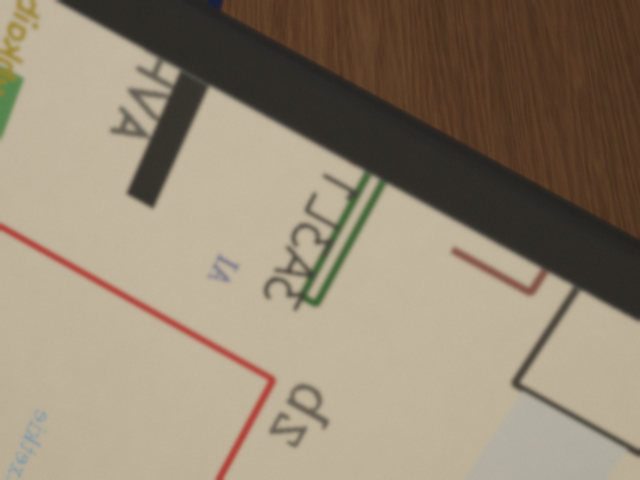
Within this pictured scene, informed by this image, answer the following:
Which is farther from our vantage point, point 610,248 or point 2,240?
point 2,240

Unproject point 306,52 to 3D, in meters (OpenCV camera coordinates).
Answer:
(-0.005, -0.073, 0.417)

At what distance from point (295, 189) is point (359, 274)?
0.016 meters

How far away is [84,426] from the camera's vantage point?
183mm

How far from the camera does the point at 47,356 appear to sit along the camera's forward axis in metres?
0.180

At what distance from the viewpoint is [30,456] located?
18.7cm

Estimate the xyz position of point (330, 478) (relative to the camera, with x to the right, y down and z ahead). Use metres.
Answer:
(0.002, 0.039, 0.175)

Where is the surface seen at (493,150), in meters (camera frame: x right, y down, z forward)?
(0.067, -0.035, 0.415)

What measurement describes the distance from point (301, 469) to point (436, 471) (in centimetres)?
2.2

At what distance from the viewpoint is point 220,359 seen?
0.567 feet

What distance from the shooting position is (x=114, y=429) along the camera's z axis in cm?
18.2

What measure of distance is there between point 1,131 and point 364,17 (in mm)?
285

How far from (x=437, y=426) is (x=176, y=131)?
61mm

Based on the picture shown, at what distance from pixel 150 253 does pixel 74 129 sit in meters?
0.023

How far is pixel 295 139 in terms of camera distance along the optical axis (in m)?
0.158

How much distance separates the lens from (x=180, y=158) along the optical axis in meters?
0.163

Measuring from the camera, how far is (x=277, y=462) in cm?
17.7

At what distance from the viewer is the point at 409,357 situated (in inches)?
6.52

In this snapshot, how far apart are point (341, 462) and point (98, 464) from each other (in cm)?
4.3
